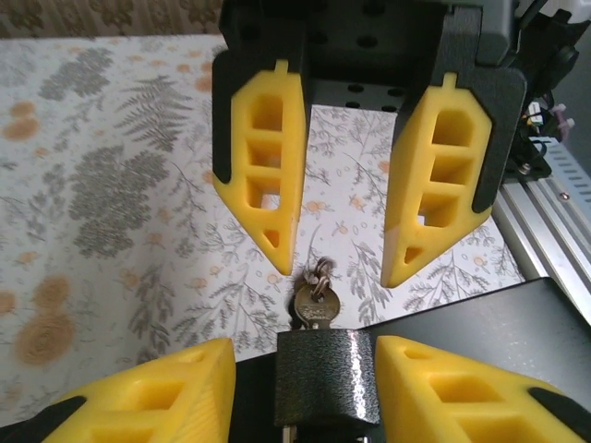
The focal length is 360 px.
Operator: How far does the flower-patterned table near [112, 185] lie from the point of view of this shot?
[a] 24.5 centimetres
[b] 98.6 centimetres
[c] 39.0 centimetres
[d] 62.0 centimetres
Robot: [c]
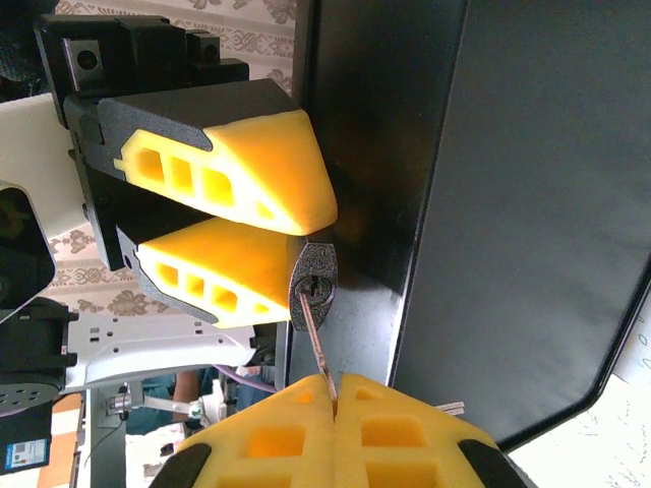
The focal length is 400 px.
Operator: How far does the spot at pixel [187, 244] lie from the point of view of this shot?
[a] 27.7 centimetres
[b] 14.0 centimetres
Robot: [b]
